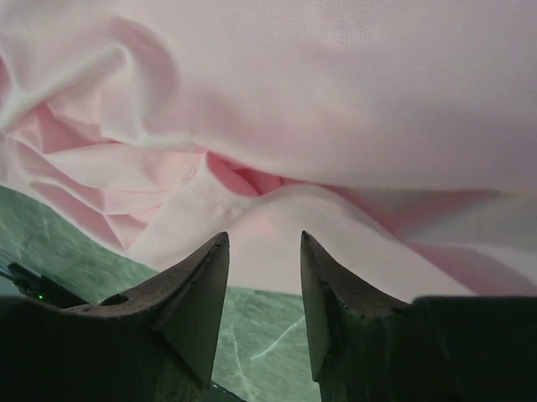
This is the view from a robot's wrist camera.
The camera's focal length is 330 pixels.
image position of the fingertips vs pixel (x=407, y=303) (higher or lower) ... higher
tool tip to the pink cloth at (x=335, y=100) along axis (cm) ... 4
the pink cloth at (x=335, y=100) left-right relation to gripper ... right
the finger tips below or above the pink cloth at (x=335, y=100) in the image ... below
